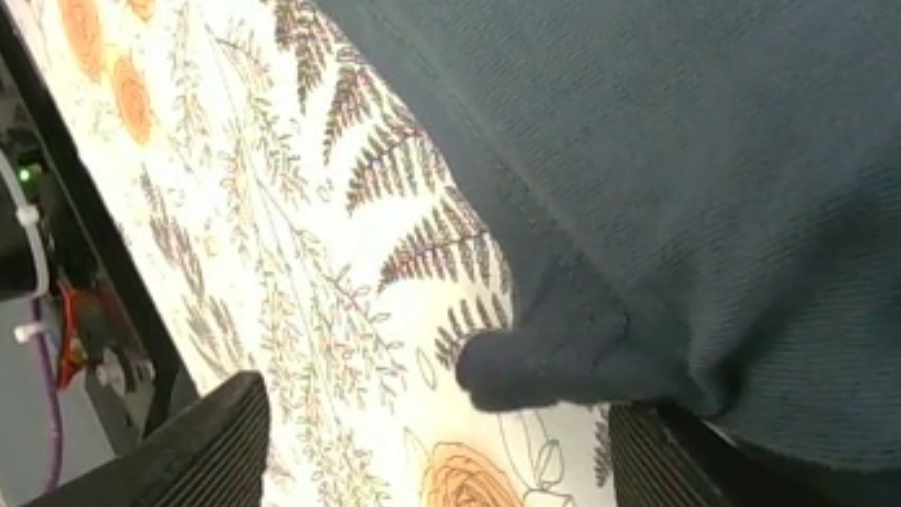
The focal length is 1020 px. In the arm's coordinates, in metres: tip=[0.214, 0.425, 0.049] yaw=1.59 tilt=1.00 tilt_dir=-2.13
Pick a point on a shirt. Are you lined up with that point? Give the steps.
Shirt: pixel (563, 363)
Where the gripper would land if lowered straight down: (487, 374)
Error right in the image ≈ 0.019 m
Error up in the image ≈ 0.011 m
Image right, in the arm's axes = (cos(yaw), sin(yaw)) = (cos(1.59), sin(1.59)) = (-0.019, 1.000)
Image up, in the arm's axes = (-sin(yaw), cos(yaw)) = (-1.000, -0.019)
Move = error right × image right + error up × image up = 0.019 × (-0.019, 1.000) + 0.011 × (-1.000, -0.019) = (-0.011, 0.019) m
Target = tip + move = (0.214, 0.425) + (-0.011, 0.019) = (0.203, 0.444) m
Distance to move = √((-0.011)² + 0.019²) = 0.022 m
Lined up (within 0.02 m)? 0.022 ≥ 0.02, so no
